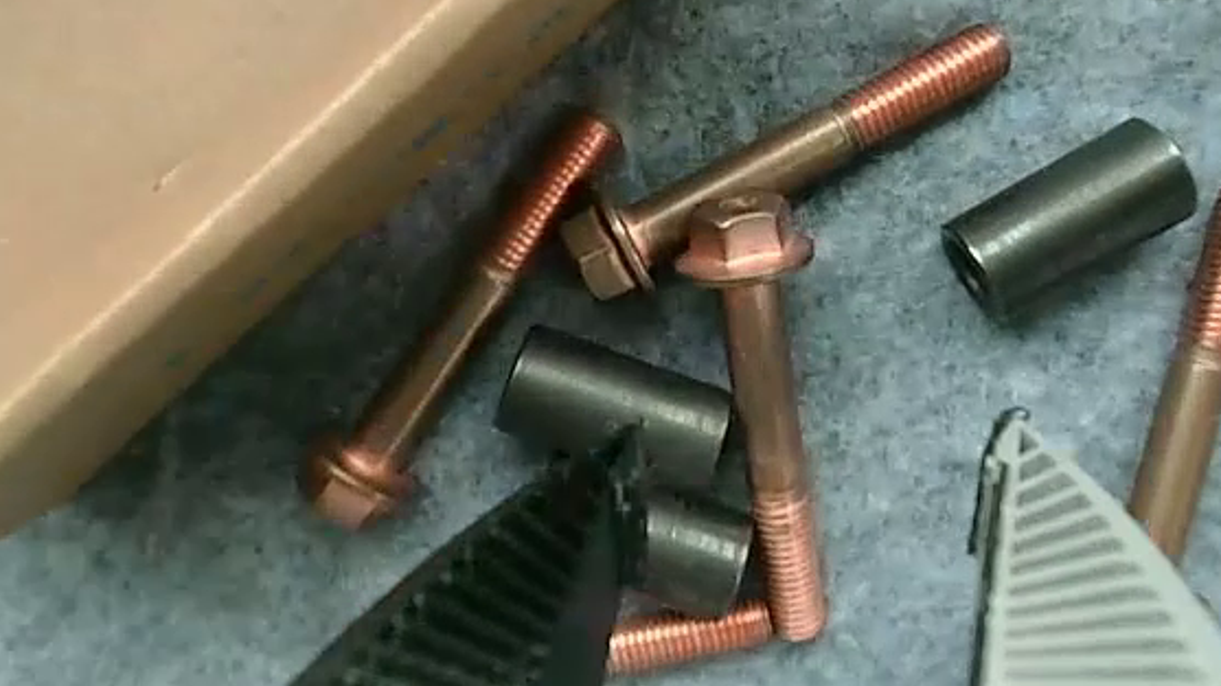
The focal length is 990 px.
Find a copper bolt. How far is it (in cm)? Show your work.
Position in the image: (617, 244)
Endpoints: (580, 265), (1009, 65)
Apparent size = sqrt((1009 - 580)^2 + (265 - 65)^2) = 473 px
True size: about 7.7 cm
Depth = focal length * true size / apparent size = 990 * 7.7 / 473 = 16.1 cm
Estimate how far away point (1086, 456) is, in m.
0.170
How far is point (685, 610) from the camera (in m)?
0.164
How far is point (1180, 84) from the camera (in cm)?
16.4
